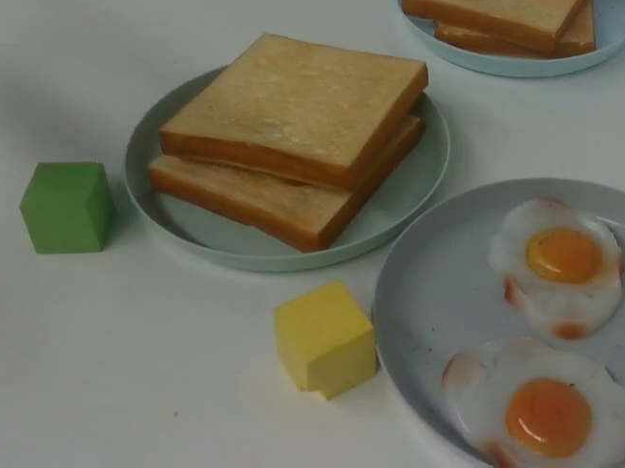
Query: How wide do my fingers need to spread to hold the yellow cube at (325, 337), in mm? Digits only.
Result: 46
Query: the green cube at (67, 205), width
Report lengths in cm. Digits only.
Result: 4.9
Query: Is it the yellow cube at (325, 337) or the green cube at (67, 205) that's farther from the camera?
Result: green cube
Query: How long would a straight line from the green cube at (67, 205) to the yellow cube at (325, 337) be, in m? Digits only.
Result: 0.163
